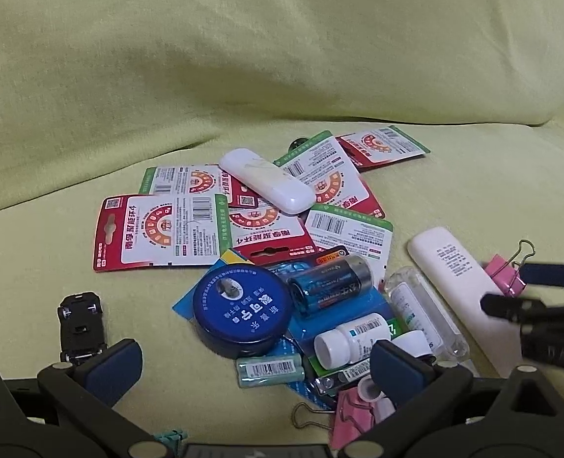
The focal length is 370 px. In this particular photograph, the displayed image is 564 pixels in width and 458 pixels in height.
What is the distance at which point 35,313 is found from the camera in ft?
0.803

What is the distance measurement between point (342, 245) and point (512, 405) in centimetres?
25.3

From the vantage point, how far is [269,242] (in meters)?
0.311

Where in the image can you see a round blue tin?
(240, 311)

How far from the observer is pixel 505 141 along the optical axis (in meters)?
0.546

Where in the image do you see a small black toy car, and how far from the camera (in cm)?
(82, 326), 21.7 cm

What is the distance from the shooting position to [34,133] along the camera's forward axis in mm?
338

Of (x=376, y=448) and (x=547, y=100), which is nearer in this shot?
(x=376, y=448)

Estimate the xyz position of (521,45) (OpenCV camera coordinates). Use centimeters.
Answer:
(40.6, -31.6, 47.6)

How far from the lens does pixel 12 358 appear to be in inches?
8.37

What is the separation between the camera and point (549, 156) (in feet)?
1.796

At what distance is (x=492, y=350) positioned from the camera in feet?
0.788

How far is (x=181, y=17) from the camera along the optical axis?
33.8 cm

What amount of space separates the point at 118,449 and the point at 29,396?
0.135 ft

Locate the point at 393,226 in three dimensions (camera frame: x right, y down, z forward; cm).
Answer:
(10.8, -0.4, 35.0)

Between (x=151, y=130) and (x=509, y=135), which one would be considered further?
(x=509, y=135)

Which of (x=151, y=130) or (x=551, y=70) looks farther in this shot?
(x=551, y=70)

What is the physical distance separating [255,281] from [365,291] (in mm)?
84

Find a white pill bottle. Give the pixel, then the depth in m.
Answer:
[352, 338], 0.229 m

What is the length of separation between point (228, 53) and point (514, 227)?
0.384m
